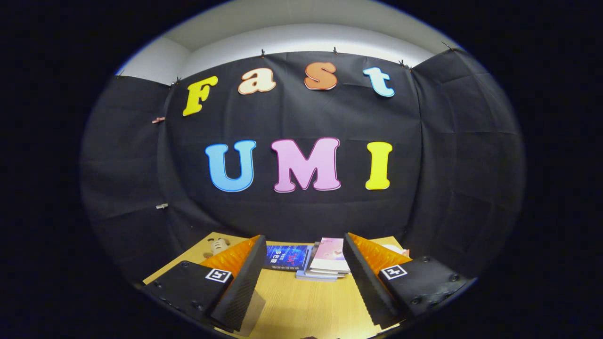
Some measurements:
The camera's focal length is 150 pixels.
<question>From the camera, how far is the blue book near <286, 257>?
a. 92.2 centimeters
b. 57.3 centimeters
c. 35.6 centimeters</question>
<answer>b. 57.3 centimeters</answer>
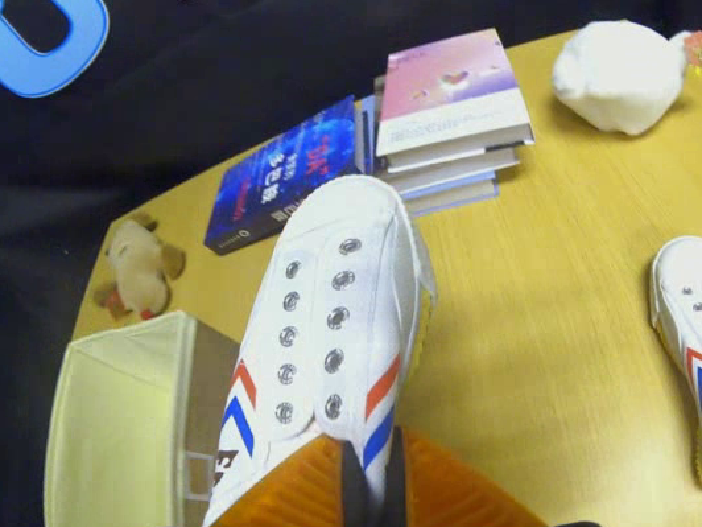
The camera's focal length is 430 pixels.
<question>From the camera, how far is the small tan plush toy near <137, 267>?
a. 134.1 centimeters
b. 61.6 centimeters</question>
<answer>b. 61.6 centimeters</answer>
